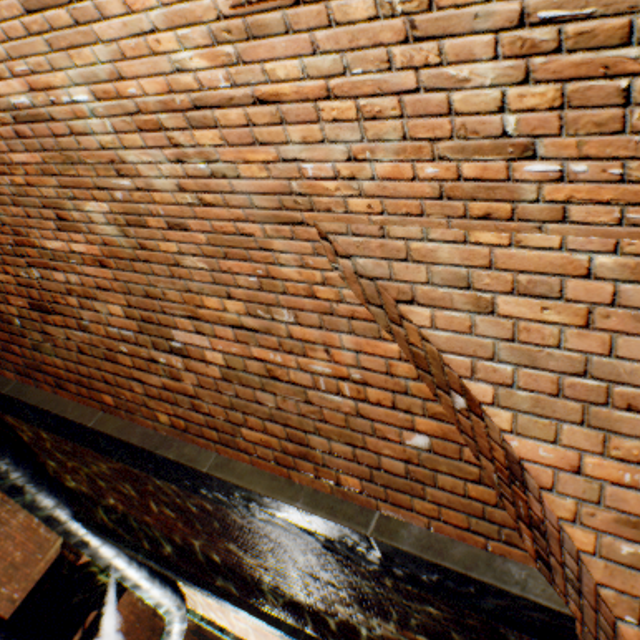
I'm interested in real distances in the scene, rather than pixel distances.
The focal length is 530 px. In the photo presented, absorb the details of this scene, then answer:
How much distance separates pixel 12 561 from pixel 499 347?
16.2 meters

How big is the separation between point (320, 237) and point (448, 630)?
5.01m

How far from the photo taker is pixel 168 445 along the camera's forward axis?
13.2 feet

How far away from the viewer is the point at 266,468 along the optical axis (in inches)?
141

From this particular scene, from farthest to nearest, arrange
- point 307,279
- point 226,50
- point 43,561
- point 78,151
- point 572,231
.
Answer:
point 43,561, point 78,151, point 307,279, point 226,50, point 572,231

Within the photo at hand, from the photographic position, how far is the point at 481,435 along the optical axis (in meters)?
2.25

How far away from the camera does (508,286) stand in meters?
1.78

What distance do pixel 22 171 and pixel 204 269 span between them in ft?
4.04

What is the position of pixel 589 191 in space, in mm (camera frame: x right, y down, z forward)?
(781, -374, 1446)

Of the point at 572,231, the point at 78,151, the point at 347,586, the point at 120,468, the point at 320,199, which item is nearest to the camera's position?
the point at 572,231

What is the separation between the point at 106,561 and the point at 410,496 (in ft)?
34.6

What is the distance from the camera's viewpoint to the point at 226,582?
27.8ft

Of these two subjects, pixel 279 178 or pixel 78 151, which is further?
pixel 78 151

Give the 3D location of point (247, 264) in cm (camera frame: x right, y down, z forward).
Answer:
(-34, -28, 254)

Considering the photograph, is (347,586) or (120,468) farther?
(120,468)

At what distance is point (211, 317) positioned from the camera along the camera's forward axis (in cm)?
299

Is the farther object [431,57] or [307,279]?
[307,279]

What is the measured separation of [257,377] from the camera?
3.08 m

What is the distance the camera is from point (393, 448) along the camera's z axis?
2.77 meters

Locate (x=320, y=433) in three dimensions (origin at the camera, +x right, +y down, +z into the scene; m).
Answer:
(0.02, 0.61, 3.05)

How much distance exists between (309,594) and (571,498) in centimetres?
592

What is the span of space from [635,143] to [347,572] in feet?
18.3

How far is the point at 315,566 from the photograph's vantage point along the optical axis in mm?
6363
